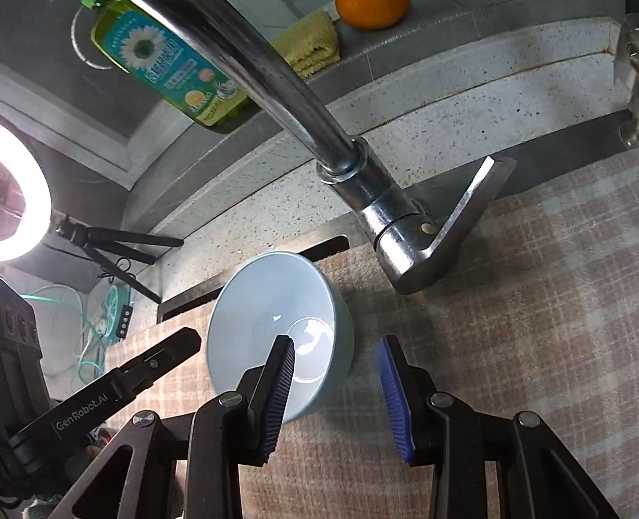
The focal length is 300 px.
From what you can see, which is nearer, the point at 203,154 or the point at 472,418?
the point at 472,418

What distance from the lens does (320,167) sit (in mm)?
169

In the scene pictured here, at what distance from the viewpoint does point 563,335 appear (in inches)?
4.87

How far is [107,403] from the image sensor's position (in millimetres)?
98

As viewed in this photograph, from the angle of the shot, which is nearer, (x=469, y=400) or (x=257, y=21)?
(x=469, y=400)

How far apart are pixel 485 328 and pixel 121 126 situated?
1.822ft

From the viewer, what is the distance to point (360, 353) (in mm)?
193

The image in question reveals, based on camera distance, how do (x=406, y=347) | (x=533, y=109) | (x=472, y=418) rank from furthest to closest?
(x=533, y=109) → (x=406, y=347) → (x=472, y=418)

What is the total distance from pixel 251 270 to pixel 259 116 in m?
0.184

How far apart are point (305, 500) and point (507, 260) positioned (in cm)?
22.7

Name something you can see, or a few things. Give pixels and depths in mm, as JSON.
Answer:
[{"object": "chrome tap", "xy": [382, 221], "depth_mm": 172}]

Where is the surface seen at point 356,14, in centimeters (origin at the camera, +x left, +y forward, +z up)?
(-3.0, 20.5, 22.9)

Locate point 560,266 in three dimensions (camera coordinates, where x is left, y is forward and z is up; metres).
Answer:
(-0.146, 0.136, -0.004)

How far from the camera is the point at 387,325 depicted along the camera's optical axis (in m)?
0.189

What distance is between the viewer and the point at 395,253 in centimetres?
16.0

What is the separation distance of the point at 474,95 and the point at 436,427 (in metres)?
0.304

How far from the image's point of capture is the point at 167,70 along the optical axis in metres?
0.209

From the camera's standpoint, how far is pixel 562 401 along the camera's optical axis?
111 mm
